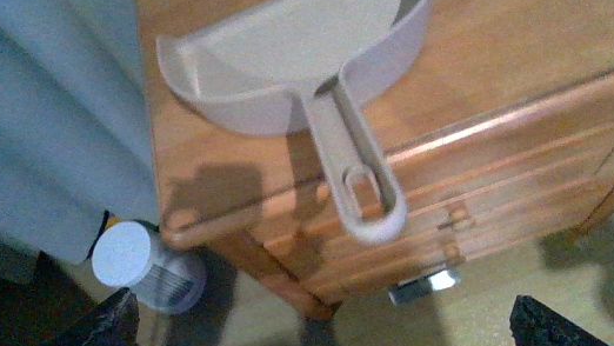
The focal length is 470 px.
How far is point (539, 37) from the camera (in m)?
0.324
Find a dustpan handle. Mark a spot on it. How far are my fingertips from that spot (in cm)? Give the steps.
Where the fingertips would meet: at (323, 309), depth ≈ 10.2 cm
Dustpan handle: at (351, 155), depth ≈ 25.1 cm
Forward = object depth − fingertip depth = 25.1 − 10.2 = 14.9 cm
Right of the fingertips ≈ 2.8 cm
Down from the fingertips ≈ -5.0 cm
Distance = √(forward² + right² + down²) = √(14.9² + 2.8² + (-5.0)²) = 16.0 cm
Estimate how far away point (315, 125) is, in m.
0.266
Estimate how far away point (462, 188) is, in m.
0.398
